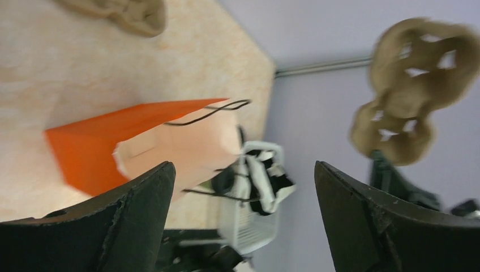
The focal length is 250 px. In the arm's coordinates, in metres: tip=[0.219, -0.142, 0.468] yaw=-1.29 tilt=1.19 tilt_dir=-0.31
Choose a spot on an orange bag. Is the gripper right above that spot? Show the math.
Orange bag: pixel (84, 141)
Going straight down, the gripper lands at: (27, 148)
Error right in the image: about 0.021 m
Error up in the image: about 0.014 m
Image right, in the arm's axes = (cos(yaw), sin(yaw)) = (cos(-1.29), sin(-1.29)) = (0.277, -0.961)
Image up, in the arm's axes = (-sin(yaw), cos(yaw)) = (0.961, 0.277)
Move = error right * image right + error up * image up = 0.021 * (0.277, -0.961) + 0.014 * (0.961, 0.277) = (0.019, -0.016) m
Target = tip + move = (0.219, -0.142) + (0.019, -0.016) = (0.238, -0.158) m
Distance to move = sqrt(0.019^2 + (-0.016)^2) = 0.025 m
Lined up (within 0.02 m)? 0.025 >= 0.02, so no
